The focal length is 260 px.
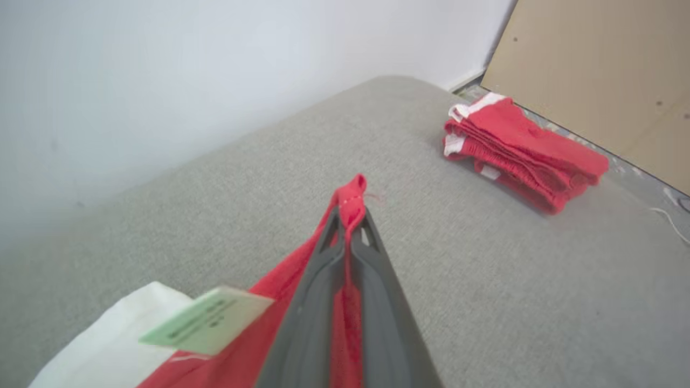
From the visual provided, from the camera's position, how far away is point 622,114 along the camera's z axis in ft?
2.643

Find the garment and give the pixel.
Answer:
[353,191]

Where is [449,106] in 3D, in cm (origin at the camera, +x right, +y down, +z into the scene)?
(15.5, -14.5, 38.3)

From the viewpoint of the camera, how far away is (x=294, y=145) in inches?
11.73

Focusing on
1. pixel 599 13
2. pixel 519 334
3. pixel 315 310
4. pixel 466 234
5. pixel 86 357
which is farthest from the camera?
pixel 599 13

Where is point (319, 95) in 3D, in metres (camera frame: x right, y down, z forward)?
(-0.050, -0.225, 0.533)

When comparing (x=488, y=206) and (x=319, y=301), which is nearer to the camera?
(x=319, y=301)

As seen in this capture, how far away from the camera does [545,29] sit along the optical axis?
83.6 cm

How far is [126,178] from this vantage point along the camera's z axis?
1.209 feet

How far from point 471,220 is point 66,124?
46.0 cm

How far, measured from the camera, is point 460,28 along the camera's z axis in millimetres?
745

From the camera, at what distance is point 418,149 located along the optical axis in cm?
30.2

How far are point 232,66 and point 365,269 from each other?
16.46 inches

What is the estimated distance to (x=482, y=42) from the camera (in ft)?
2.911

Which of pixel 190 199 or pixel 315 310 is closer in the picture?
pixel 315 310

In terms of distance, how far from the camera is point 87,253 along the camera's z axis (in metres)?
0.204

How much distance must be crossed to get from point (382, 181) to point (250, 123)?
31.0cm

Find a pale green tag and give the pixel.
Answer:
(207, 320)

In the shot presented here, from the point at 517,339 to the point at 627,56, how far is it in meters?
1.067
